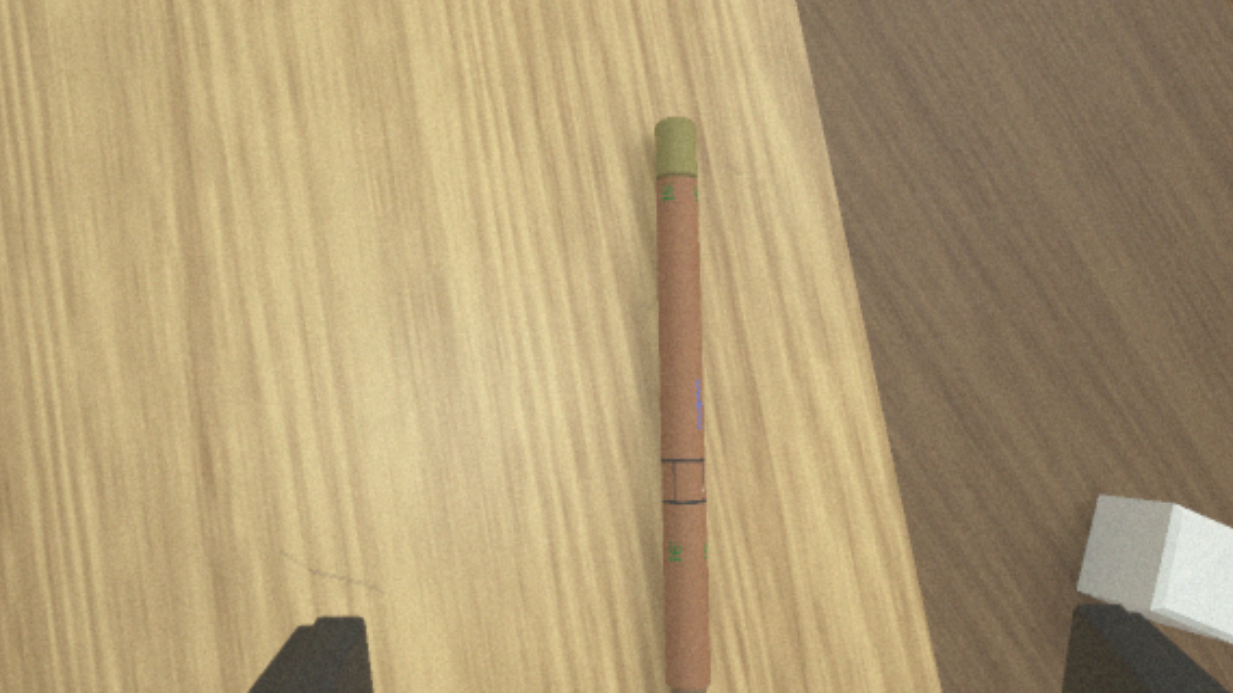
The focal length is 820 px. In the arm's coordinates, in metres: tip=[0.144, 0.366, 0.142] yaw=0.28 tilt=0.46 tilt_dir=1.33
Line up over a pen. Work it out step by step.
Pen: pixel (681, 410)
Where the gripper would land: (602, 571)
Error right in the image ≈ 0.015 m
Error up in the image ≈ 0.032 m
Image right, in the arm's axes = (cos(yaw), sin(yaw)) = (cos(0.28), sin(0.28)) = (0.961, 0.276)
Image up, in the arm's axes = (-sin(yaw), cos(yaw)) = (-0.276, 0.961)
Move = error right × image right + error up × image up = 0.015 × (0.961, 0.276) + 0.032 × (-0.276, 0.961) = (0.006, 0.035) m
Target = tip + move = (0.144, 0.366) + (0.006, 0.035) = (0.150, 0.401) m
Distance to move = √(0.006² + 0.035²) = 0.036 m
Already lined up (within 0.02 m)? 0.036 ≥ 0.02, so no
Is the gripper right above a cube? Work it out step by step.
Cube: pixel (1169, 566)
Where the gripper would land: (602, 571)
Error right in the image ≈ 0.117 m
Error up in the image ≈ -0.002 m
Image right, in the arm's axes = (cos(yaw), sin(yaw)) = (cos(0.28), sin(0.28)) = (0.961, 0.276)
Image up, in the arm's axes = (-sin(yaw), cos(yaw)) = (-0.276, 0.961)
Move = error right × image right + error up × image up = 0.117 × (0.961, 0.276) + (-0.002) × (-0.276, 0.961) = (0.113, 0.030) m
Target = tip + move = (0.144, 0.366) + (0.113, 0.030) = (0.257, 0.396) m
Distance to move = √(0.113² + 0.030²) = 0.117 m
Lined up (within 0.02 m)? 0.117 ≥ 0.02, so no
